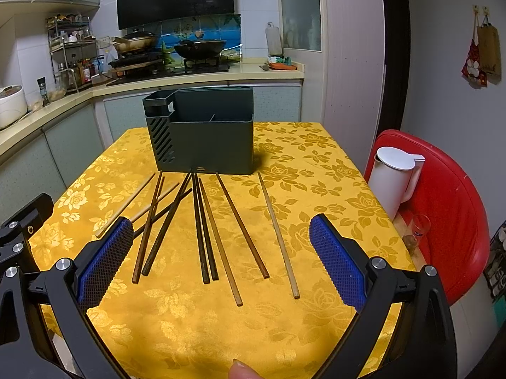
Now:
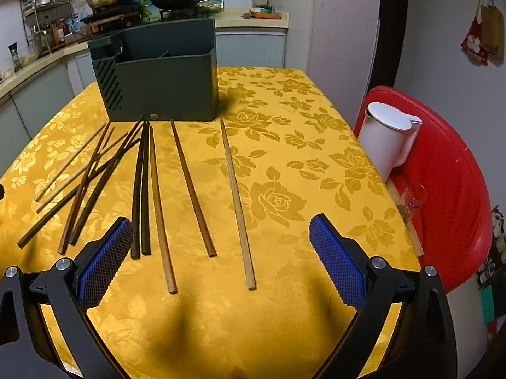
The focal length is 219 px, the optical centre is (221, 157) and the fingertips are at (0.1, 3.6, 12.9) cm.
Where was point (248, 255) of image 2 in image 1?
[292, 275]
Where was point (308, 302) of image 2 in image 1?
[336, 306]
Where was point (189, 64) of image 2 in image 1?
[235, 128]
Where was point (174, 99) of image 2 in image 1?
[219, 156]
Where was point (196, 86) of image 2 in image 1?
[240, 146]
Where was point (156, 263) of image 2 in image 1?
[223, 286]
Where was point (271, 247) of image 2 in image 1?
[306, 269]
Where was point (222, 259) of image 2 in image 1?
[274, 280]
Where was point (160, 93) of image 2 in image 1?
[208, 150]
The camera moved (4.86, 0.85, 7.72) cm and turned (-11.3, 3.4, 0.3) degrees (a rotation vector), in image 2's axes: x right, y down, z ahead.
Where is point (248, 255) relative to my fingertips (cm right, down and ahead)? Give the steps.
In image 1: (292, 275)
Lens distortion: too large to triangulate
Estimated depth ≈ 18.0 cm
Right of the camera ≈ 2.4 cm
Down from the camera ≈ 8.8 cm
Offset = (right, down, depth) − fingertips = (2.4, 8.8, 18.0) − (0.1, 3.6, 12.9) = (2.3, 5.2, 5.1) cm
Between the fingers? no
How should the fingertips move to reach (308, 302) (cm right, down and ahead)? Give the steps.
In image 1: (336, 306)
Lens distortion: too large to triangulate
Estimated depth ≈ 14.2 cm
Right of the camera ≈ 7.3 cm
Down from the camera ≈ 12.1 cm
Offset = (right, down, depth) − fingertips = (7.3, 12.1, 14.2) − (0.1, 3.6, 12.9) = (7.2, 8.5, 1.3) cm
Between the fingers? no
